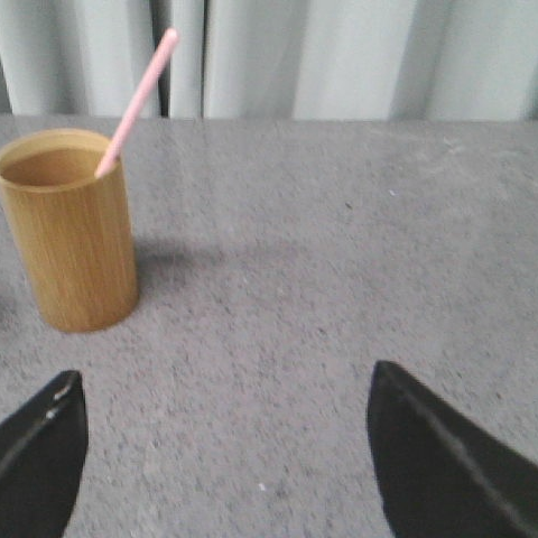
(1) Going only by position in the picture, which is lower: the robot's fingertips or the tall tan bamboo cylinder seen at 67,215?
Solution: the robot's fingertips
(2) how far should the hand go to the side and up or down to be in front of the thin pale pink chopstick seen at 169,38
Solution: left 0.036 meters; up 0.076 meters
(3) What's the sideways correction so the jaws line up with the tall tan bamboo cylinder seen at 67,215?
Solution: left 0.104 meters
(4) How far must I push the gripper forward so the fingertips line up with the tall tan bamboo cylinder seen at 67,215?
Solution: 0.235 meters
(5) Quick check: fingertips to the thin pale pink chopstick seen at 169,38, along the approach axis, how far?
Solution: 0.238 meters
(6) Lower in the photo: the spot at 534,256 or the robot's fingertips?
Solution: the robot's fingertips
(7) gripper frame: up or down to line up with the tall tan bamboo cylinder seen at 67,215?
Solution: down
